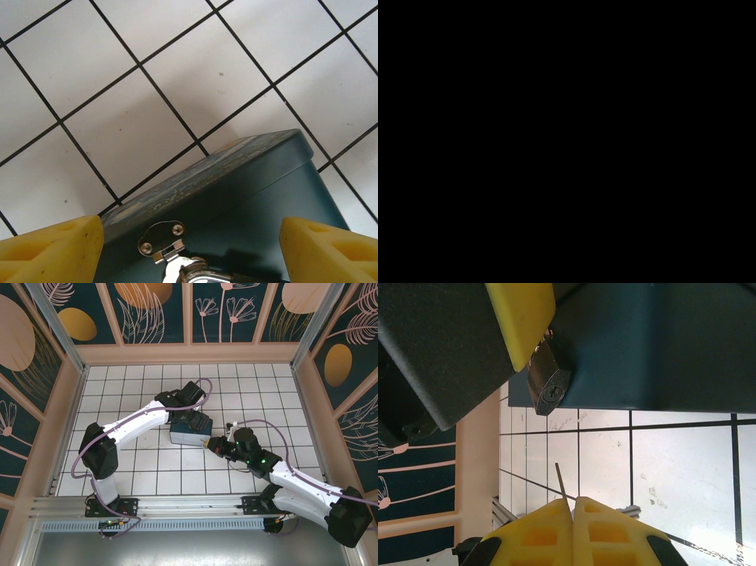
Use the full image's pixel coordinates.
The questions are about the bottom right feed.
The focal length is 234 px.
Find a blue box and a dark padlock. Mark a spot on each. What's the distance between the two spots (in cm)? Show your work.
Blue box: at (661, 342), depth ≈ 8.5 cm
Dark padlock: at (548, 383), depth ≈ 11.8 cm
Difference in the image plane ≈ 4.5 cm
Depth difference = 11.8 − 8.5 = 3.3 cm
Total distance = √(difference in the image plane² + depth difference²) = √(4.5² + 3.3²) = 5.6 cm
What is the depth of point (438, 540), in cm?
65.8
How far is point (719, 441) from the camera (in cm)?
17.6
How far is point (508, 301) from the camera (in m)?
0.07
